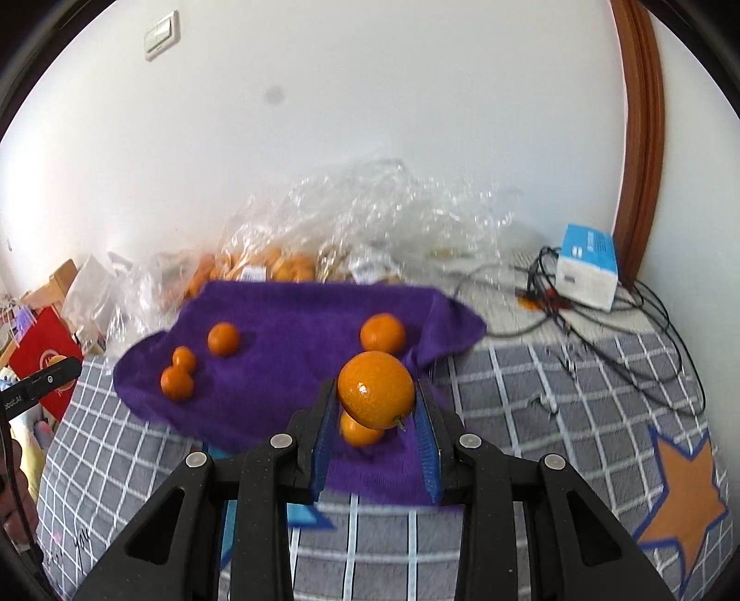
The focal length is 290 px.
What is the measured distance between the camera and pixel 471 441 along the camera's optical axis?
76 mm

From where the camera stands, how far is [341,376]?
0.372ft

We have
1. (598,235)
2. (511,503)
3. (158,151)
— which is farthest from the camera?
(158,151)

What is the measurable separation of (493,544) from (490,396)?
0.205 m

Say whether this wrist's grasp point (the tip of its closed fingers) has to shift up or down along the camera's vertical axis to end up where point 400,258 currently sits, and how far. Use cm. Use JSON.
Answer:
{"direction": "up", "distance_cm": 10.6}

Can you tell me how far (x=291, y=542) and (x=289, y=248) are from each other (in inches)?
14.62

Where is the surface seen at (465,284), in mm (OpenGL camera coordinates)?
(112, 38, -345)

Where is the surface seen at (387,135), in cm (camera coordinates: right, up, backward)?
(1.8, 25.7, -35.1)

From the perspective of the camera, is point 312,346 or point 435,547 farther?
point 312,346

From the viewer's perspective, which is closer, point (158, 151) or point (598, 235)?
point (598, 235)

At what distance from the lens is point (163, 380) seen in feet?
0.769

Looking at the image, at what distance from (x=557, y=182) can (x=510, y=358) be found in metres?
0.317

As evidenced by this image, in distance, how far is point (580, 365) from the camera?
0.767 ft

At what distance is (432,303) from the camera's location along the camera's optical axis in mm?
289

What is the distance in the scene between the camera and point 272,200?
0.364 meters

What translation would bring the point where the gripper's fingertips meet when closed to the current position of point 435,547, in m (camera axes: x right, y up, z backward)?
(0.040, -0.122, -0.013)

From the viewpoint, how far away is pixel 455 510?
6.36 inches

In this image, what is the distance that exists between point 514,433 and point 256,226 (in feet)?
1.398

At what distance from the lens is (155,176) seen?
38.9 centimetres

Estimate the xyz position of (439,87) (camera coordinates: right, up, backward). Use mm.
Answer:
(89, 315, -295)

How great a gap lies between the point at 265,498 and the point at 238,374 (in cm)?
25.2

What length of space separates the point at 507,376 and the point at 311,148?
0.398 m

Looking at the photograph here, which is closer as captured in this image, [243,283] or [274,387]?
[274,387]

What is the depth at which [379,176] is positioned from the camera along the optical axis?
37.3 centimetres

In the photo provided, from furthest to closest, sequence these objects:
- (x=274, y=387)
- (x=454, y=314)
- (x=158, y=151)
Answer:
(x=158, y=151), (x=454, y=314), (x=274, y=387)

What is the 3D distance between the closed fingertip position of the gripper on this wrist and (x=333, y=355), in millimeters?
161

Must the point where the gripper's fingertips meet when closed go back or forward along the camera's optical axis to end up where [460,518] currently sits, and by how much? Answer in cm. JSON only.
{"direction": "forward", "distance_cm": 2.7}
